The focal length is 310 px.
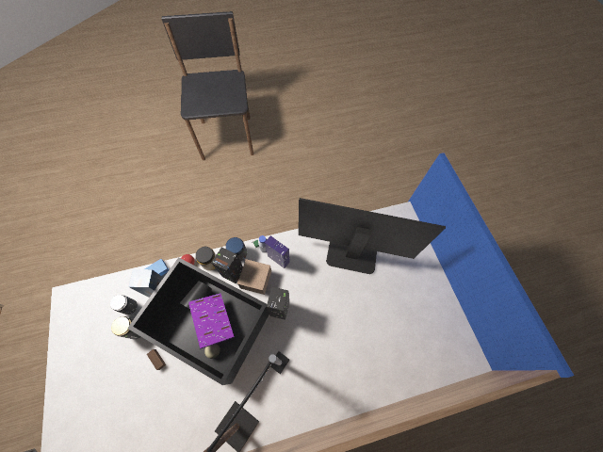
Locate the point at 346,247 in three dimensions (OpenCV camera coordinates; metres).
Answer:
(0.205, 0.097, 1.416)

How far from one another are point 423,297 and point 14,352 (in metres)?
2.301

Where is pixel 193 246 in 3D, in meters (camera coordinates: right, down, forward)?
(-0.739, 0.139, 2.115)

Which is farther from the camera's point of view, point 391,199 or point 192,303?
point 391,199

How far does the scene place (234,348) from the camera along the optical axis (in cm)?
122.9

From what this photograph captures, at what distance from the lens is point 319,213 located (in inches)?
44.58

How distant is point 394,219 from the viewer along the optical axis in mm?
1061

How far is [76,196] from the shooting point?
2.265 m

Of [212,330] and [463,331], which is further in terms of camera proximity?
[463,331]

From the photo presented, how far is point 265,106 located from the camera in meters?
2.679

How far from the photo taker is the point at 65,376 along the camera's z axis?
1.180 metres

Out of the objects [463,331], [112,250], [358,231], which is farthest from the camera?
[112,250]

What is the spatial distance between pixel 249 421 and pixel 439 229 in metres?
0.960

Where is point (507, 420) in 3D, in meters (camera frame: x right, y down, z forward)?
(1.139, 1.076, 1.708)

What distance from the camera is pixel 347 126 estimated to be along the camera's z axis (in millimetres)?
2599

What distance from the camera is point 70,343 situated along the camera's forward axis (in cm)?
123.0

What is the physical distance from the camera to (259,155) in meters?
2.453

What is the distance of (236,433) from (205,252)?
0.676m

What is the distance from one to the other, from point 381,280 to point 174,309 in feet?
2.923

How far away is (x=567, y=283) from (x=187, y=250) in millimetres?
2549

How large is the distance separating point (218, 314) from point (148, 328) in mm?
277

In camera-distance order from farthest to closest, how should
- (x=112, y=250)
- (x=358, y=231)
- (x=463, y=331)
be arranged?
(x=112, y=250) → (x=463, y=331) → (x=358, y=231)
